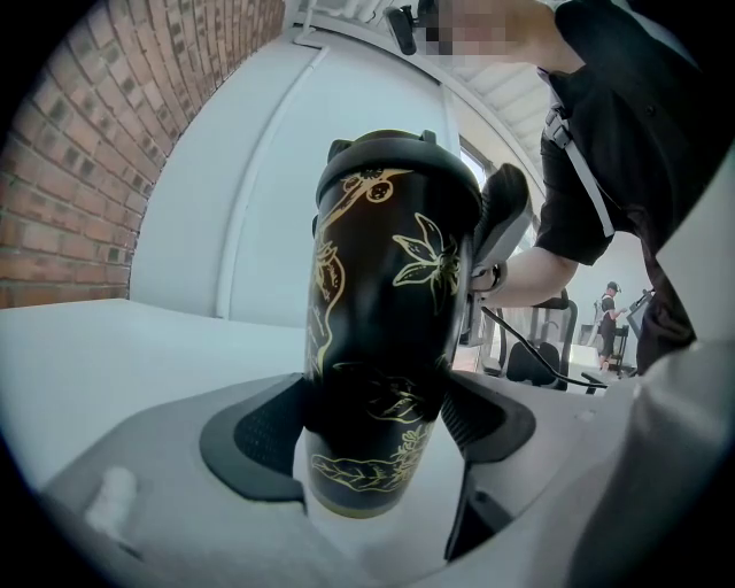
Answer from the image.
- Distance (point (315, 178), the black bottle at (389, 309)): 66.5 centimeters
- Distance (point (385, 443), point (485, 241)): 12.3 centimeters
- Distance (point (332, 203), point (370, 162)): 2.8 centimeters
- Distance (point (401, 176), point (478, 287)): 12.1 centimeters
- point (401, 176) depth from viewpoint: 7.1 centimeters
